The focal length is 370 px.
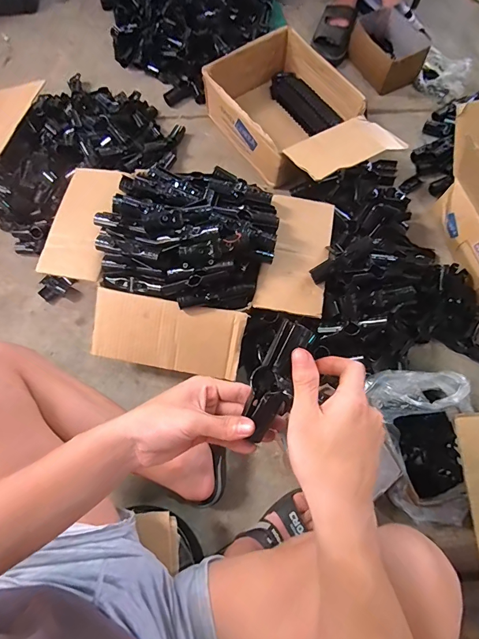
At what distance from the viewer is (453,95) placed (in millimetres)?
1013

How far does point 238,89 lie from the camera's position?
1.03 metres

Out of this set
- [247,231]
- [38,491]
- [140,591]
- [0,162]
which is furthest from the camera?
[0,162]

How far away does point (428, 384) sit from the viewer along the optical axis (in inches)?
27.15

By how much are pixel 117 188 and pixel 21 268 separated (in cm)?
33.0

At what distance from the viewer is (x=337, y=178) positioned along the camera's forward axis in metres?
0.91

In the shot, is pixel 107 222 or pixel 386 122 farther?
pixel 386 122

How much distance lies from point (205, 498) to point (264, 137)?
77.6 cm

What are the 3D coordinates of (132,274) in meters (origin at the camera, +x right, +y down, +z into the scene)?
(-0.214, -0.089, 0.736)

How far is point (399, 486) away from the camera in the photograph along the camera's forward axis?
0.65 meters

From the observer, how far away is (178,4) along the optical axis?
1.01 m

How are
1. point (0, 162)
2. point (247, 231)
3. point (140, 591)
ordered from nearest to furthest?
point (140, 591)
point (247, 231)
point (0, 162)

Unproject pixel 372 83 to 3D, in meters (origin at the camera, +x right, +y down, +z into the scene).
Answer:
(0.380, -0.673, 1.051)

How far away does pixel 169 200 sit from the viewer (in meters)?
0.73

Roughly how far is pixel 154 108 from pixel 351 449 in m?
1.08

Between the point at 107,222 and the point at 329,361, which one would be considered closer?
the point at 329,361

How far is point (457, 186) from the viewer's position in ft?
2.66

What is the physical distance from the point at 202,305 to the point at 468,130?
66.9cm

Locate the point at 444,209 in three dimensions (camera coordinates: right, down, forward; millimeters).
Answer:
(486, -260, 873)

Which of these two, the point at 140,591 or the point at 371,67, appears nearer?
the point at 140,591

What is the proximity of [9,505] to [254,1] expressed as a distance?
55.49 inches

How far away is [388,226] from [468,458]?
0.51 m

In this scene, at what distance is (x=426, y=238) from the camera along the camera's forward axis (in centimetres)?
91.3
